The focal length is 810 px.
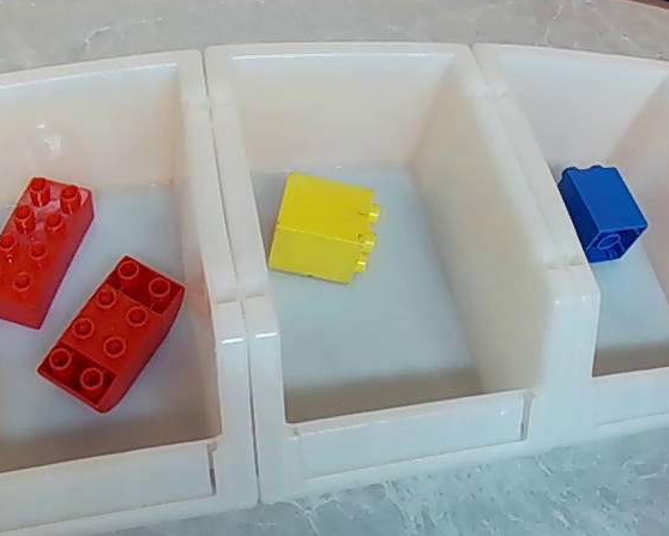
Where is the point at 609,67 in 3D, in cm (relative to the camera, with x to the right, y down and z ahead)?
(13.2, -10.4, 37.7)

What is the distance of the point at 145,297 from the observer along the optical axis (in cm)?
33.1

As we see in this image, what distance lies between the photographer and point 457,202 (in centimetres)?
35.8

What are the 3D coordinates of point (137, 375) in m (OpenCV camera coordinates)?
(-0.081, 0.042, 0.322)

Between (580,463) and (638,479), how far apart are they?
30 millimetres

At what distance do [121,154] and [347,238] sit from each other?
0.367 ft

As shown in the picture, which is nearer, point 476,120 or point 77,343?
point 77,343

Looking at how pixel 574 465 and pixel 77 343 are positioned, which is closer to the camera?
pixel 77 343

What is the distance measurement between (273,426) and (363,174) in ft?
0.561

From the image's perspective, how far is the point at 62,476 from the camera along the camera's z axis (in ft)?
0.838

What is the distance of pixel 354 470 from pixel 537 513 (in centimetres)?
9.1

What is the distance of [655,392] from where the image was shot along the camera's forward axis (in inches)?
12.43

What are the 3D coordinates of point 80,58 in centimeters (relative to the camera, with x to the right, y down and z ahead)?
(-14.6, -12.4, 43.0)

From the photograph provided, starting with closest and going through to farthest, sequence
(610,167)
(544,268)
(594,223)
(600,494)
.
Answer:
(544,268), (600,494), (594,223), (610,167)

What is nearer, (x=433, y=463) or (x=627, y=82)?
(x=433, y=463)

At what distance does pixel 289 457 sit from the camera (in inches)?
10.83

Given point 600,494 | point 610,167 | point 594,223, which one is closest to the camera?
point 600,494

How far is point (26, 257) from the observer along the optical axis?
32.7cm

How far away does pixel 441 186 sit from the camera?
0.375 meters

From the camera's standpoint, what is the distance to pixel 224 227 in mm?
282

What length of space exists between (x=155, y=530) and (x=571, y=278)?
0.185 meters

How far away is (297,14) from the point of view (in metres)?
0.477

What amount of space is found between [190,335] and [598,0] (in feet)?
1.319
